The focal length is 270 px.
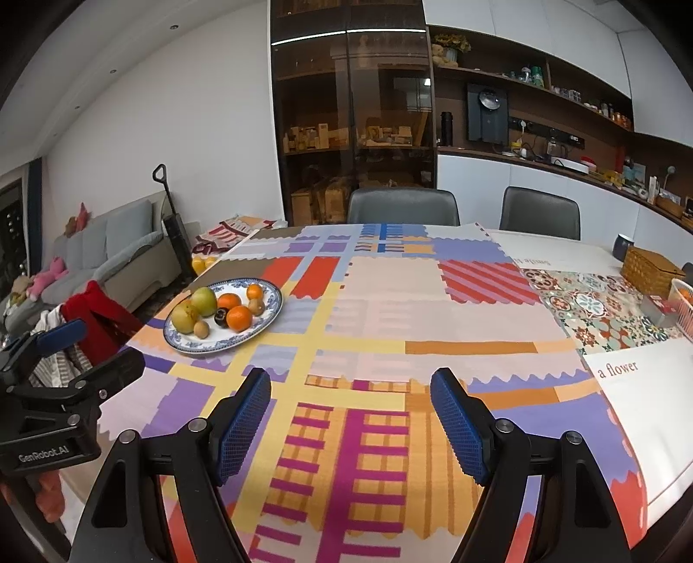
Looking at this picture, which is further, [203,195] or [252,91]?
[203,195]

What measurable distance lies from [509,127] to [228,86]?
189.3cm

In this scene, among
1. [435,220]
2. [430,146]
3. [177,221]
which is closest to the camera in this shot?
[435,220]

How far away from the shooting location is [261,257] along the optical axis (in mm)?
626

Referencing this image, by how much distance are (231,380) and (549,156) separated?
1933 mm

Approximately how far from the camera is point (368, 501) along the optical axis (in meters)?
0.175

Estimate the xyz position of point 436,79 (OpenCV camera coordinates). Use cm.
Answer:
(51.8, -132.6, 115.2)

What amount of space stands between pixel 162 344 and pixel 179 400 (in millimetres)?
141

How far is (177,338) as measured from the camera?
348mm

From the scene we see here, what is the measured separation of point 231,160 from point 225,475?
199.5cm

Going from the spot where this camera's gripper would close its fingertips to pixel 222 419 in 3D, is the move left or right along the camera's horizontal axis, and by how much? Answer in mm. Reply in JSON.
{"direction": "left", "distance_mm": 45}

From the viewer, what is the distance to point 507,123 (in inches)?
45.55

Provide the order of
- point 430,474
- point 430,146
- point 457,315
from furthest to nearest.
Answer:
point 430,146 → point 457,315 → point 430,474

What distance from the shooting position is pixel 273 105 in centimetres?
110.3

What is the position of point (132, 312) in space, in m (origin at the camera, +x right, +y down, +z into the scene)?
(-1.813, 0.118, 1.675)

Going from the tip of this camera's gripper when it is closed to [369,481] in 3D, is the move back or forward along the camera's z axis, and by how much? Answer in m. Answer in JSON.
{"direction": "forward", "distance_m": 0.063}

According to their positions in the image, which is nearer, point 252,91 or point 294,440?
point 294,440

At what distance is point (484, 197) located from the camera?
3.755 feet

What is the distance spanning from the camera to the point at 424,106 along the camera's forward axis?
42.39 inches

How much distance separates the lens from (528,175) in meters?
1.029

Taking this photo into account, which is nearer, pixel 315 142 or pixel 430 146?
pixel 430 146

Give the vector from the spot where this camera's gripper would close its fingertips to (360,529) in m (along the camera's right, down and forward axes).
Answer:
(0.006, 0.147, 0.025)

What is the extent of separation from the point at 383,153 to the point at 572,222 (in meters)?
1.025

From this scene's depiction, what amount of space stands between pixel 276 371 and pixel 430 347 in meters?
0.197

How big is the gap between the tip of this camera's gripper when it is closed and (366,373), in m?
0.183

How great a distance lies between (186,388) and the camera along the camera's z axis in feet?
0.923

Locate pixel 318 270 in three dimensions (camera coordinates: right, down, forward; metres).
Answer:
(-0.065, -0.057, 0.541)
